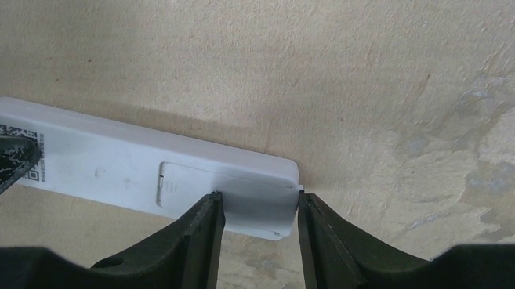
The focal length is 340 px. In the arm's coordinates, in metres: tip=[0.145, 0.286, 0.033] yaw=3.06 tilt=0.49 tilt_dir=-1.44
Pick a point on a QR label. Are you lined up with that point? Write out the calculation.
QR label: at (10, 130)
Where the gripper would land: (261, 195)
Gap right in the picture ~ -0.110 m
Gap up in the picture ~ 0.028 m
Picture right, in the arm's axes = (cos(yaw), sin(yaw)) = (cos(3.06), sin(3.06)) = (-0.997, 0.082)
Picture up, in the arm's axes = (-sin(yaw), cos(yaw)) = (-0.082, -0.997)
Move = gap right * picture right + gap up * picture up = -0.110 * (-0.997, 0.082) + 0.028 * (-0.082, -0.997) = (0.107, -0.037) m
New position = tip + move = (0.145, 0.286) + (0.107, -0.037) = (0.252, 0.249) m
Distance to move = sqrt(0.107**2 + (-0.037)**2) = 0.113 m
Lined up (within 0.02 m)? 0.113 >= 0.02, so no
